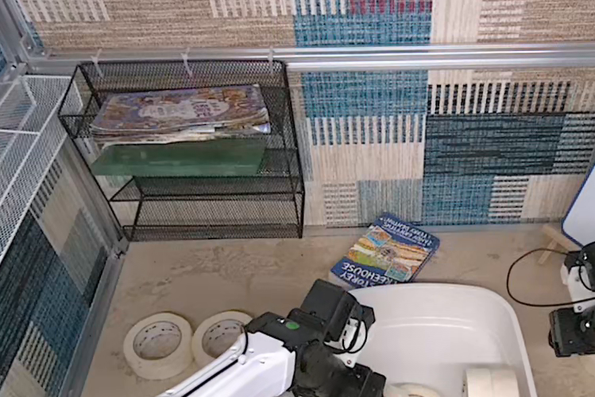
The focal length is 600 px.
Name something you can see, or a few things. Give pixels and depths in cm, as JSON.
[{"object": "black wire shelf rack", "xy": [235, 173], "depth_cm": 95.5}]
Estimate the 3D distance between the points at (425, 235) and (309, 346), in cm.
58.8
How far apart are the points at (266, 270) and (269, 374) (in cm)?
59.7
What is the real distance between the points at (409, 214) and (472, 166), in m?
0.166
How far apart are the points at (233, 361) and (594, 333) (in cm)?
47.3
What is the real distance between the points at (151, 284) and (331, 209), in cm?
38.3
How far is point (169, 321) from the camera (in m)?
1.057
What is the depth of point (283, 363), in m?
0.623
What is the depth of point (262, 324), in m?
0.667
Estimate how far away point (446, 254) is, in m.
1.201
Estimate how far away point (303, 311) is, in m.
0.734
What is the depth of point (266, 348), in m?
0.624
